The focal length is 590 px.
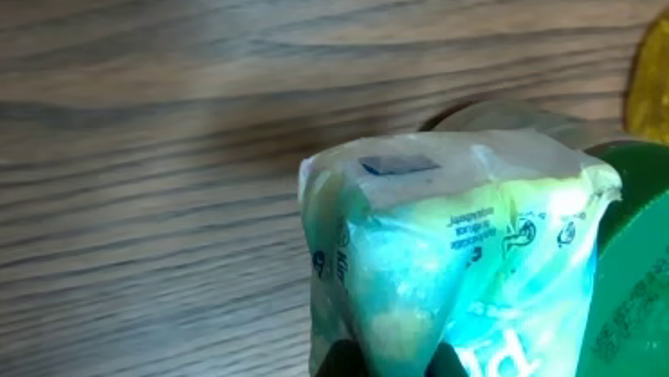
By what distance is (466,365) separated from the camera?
92 millimetres

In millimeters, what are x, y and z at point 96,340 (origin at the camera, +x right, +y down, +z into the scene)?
(-66, 42, 171)

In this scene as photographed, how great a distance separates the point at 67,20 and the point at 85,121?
25 millimetres

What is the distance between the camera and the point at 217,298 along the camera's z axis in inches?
6.99

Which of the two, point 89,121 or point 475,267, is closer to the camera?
point 475,267

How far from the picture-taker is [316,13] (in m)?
0.160

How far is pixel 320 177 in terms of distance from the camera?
91 millimetres

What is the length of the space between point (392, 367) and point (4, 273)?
122 millimetres

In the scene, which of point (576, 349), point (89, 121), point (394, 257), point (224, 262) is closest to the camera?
point (394, 257)

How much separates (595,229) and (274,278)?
4.36 inches

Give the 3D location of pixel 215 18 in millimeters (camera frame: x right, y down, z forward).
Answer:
(-30, -44, 153)

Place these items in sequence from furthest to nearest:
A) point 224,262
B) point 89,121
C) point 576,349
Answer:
point 224,262 > point 89,121 > point 576,349

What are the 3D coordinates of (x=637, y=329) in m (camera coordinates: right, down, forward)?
(0.061, 0.029, 0.114)

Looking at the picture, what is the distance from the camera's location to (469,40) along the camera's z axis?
0.175 m

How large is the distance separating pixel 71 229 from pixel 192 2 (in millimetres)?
67

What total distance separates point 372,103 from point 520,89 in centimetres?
5.1

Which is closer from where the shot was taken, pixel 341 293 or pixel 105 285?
pixel 341 293

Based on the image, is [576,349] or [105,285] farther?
[105,285]

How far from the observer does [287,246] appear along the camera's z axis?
0.587 ft

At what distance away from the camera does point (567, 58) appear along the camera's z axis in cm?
18.6

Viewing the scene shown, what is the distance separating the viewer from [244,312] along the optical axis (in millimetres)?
182

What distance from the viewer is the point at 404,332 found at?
0.256 ft

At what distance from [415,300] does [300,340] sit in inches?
4.69
